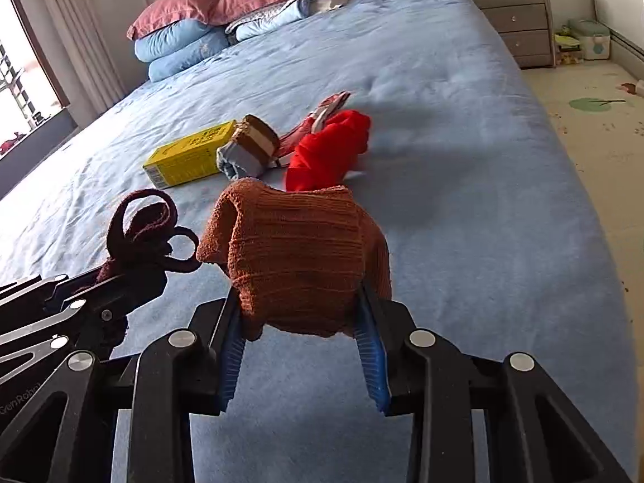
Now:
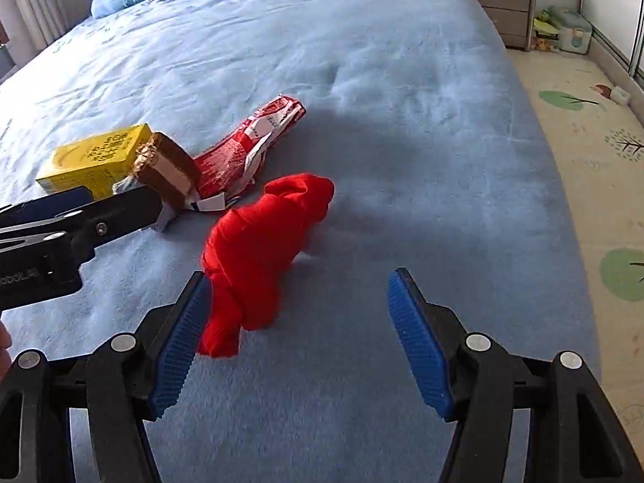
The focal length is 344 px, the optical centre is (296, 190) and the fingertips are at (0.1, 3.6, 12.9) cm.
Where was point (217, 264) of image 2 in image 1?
[300, 161]
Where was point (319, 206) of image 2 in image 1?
[363, 132]
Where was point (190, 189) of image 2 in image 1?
[273, 153]
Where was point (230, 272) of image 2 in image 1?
[309, 164]
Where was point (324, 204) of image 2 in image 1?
[367, 130]
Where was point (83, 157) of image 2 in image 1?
[185, 145]
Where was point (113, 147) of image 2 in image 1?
[210, 136]
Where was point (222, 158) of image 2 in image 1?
[293, 139]
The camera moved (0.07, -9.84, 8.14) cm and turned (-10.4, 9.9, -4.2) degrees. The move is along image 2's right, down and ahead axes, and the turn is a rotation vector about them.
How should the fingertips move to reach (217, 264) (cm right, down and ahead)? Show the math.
Match in image 1: (300, 161)
Lens distortion: small
With the camera's turn undone = (300, 161) rotated by (10.4, -9.9, 4.2) degrees = (244, 94)
Shift in y = 94 − 264 = -170 px
Pixels from centre = 94 − 190 = -96 px
Depth = (focal length × move down − pixels from centre × move ahead) ÷ shift = (344 × (-9.84) − (-96) × 8.14) ÷ (-170) = (-3384.96 − (-781.44)) ÷ (-170) = -2603.52 ÷ (-170) = 15.3 cm
Right of the camera ≈ -3.7 cm
Down from the camera ≈ 3.4 cm
From the fingertips = (right, down, depth) − fingertips = (-3.7, 3.4, 15.3) − (0.1, 3.6, 12.9) = (-3.8, -0.2, 2.4) cm
Between the fingers? no
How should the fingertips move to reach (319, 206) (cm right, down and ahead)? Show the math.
Match in image 1: (363, 132)
Lens distortion: small
With the camera's turn undone = (363, 132) rotated by (10.4, -9.9, 4.2) degrees = (311, 70)
Shift in y = 70 − 206 = -136 px
Pixels from centre = 70 − 190 = -120 px
Depth = (focal length × move down − pixels from centre × move ahead) ÷ shift = (344 × (-9.84) − (-120) × 8.14) ÷ (-136) = (-3384.96 − (-976.8)) ÷ (-136) = -2408.16 ÷ (-136) = 17.7 cm
Right of the camera = (x − centre x) × depth ÷ focal length = (319 − 296) × 17.7 ÷ 344 = 1.2 cm
Down from the camera = (y − centre y) × depth ÷ focal length = (206 − 190) × 17.7 ÷ 344 = 0.8 cm
From the fingertips = (right, down, depth) − fingertips = (1.2, 0.8, 17.7) − (0.1, 3.6, 12.9) = (1.1, -2.8, 4.8) cm
Between the fingers? no
